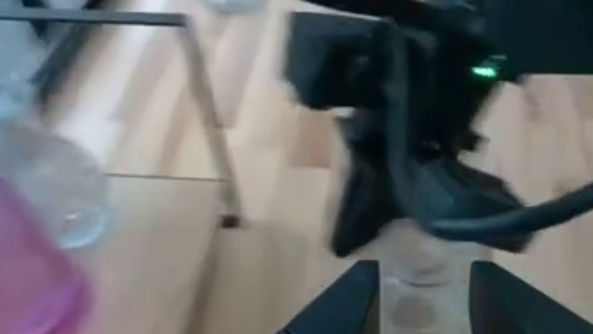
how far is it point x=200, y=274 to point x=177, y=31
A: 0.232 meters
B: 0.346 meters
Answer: B
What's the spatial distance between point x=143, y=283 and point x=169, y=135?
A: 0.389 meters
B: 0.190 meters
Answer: B
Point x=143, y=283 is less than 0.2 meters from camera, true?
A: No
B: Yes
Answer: A
